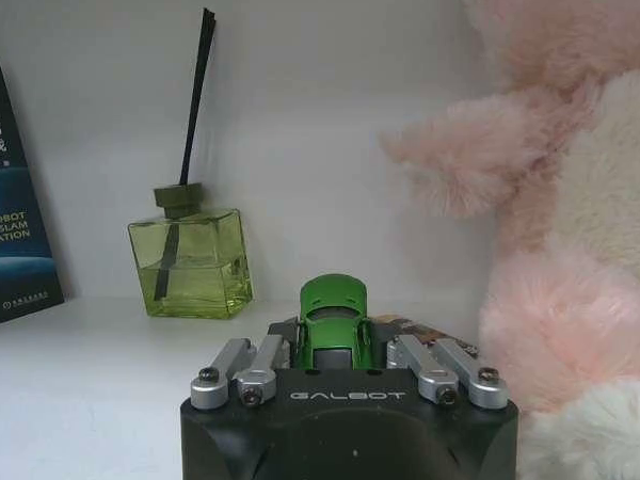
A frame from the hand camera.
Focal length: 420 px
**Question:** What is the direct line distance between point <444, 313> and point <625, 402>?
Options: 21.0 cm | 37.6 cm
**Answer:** 21.0 cm

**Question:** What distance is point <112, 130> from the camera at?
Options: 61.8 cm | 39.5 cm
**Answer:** 39.5 cm

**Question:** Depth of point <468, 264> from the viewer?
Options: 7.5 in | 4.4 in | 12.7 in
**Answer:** 12.7 in

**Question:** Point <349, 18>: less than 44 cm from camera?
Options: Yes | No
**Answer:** Yes

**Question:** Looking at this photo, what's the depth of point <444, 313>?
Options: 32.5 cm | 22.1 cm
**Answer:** 32.5 cm

